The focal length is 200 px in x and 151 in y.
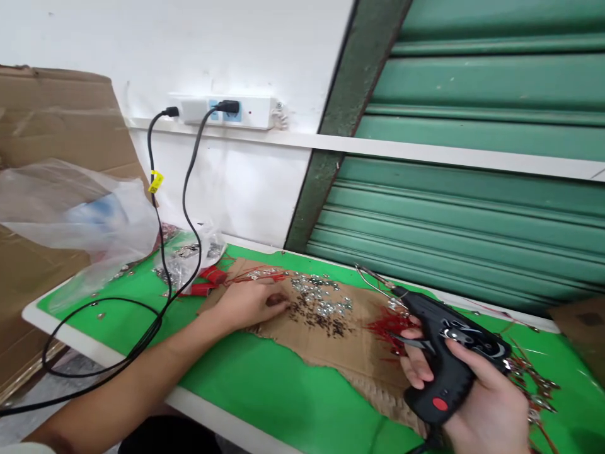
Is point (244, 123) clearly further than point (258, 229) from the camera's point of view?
No

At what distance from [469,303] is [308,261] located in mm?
347

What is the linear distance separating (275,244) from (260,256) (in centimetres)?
8.5

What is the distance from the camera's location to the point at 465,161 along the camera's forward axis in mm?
354

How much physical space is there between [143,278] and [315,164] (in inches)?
18.71

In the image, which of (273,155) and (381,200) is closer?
(273,155)

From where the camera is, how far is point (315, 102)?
0.958 feet

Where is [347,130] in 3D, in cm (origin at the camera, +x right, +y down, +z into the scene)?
(6.3, -19.1, 32.4)

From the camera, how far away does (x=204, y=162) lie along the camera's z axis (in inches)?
15.76

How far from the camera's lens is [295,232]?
508 millimetres

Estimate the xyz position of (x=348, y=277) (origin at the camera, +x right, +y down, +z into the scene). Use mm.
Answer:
(101, 156, 500)

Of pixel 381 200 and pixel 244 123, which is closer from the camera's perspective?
pixel 244 123

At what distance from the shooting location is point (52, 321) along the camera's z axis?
256 mm

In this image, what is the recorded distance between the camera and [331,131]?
32.5 cm

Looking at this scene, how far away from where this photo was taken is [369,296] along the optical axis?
45.8cm

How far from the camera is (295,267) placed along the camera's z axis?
482 mm

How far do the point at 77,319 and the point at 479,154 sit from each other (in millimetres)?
757

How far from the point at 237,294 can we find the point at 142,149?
19.05 inches

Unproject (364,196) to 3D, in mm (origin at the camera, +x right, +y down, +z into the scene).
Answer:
(114, -80, 430)

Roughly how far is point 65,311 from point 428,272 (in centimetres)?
79.2

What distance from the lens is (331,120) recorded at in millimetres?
314
